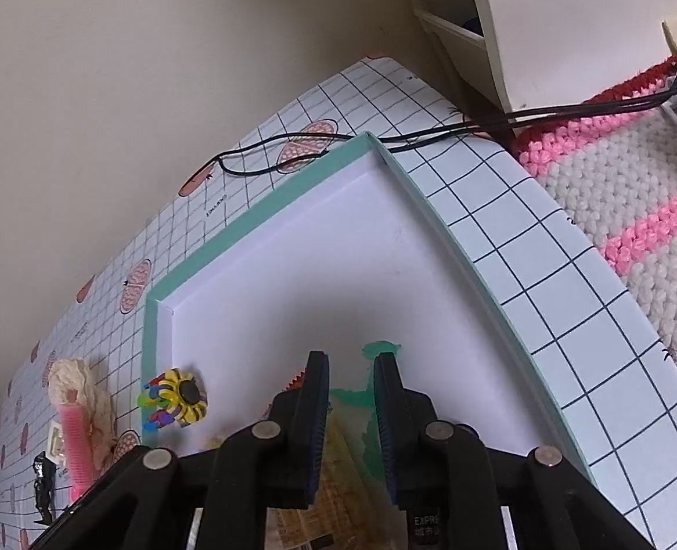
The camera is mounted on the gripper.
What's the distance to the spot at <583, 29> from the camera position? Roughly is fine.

14 cm

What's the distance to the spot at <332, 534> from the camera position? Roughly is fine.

11 cm

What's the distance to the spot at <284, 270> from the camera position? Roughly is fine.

25 cm

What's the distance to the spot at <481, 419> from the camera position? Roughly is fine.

14 cm

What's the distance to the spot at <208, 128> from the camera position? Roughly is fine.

43 cm

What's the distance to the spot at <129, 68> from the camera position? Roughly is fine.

34 cm

